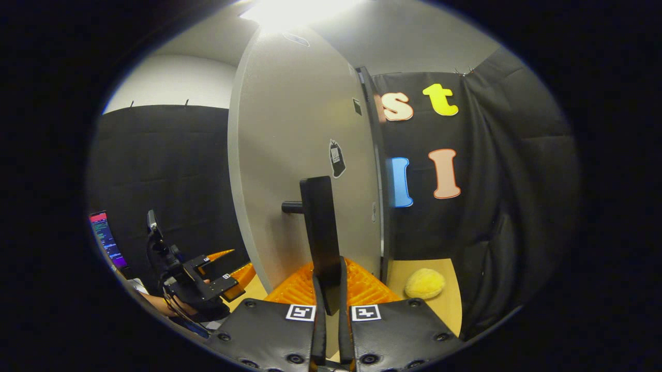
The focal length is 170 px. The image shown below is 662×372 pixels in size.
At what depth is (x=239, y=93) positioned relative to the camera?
0.08 metres

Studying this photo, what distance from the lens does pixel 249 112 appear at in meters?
0.09

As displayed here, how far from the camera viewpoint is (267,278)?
95 mm

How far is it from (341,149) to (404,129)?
0.85m

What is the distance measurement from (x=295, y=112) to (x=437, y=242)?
1.03 meters

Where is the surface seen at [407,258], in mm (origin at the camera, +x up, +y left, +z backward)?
(-490, -470, -885)

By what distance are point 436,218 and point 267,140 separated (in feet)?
3.20

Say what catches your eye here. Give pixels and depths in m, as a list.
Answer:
- door [305,155]: 0.147 m
- sticker [337,158]: 0.200 m

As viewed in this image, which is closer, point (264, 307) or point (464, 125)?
point (264, 307)

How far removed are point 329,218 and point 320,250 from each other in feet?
0.08

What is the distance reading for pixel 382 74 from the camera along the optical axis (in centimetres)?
91.4

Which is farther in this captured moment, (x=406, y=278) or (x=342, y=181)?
(x=406, y=278)

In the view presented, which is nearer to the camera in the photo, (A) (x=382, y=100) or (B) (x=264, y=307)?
(B) (x=264, y=307)

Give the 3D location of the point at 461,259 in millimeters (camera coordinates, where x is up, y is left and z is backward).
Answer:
(-478, -785, -695)

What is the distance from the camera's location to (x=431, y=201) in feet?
2.69

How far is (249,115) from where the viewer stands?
0.09 metres

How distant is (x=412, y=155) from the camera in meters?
0.85

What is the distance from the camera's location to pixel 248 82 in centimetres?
8.5
